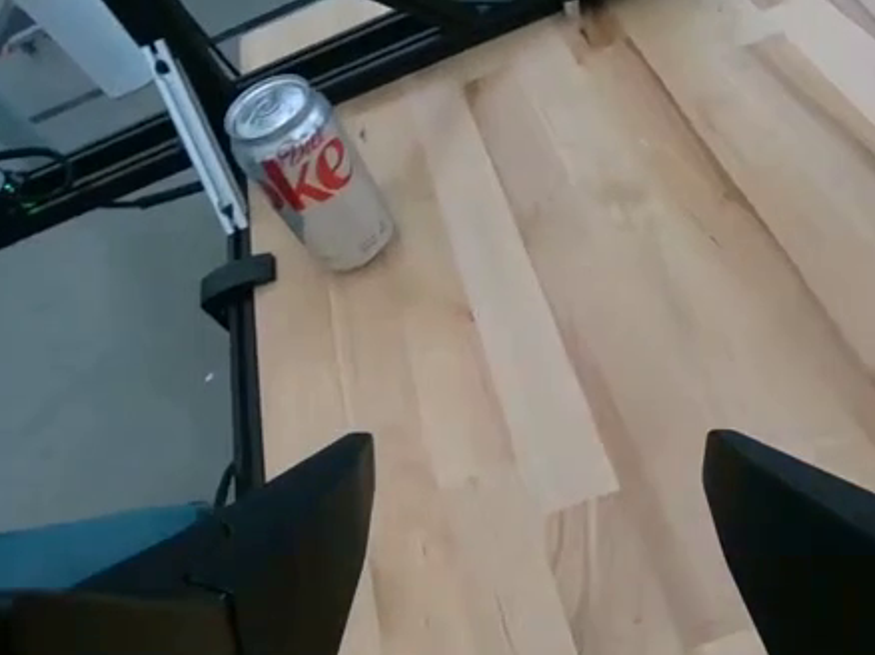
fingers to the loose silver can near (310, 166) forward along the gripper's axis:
30 cm
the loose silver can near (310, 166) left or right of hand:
Left
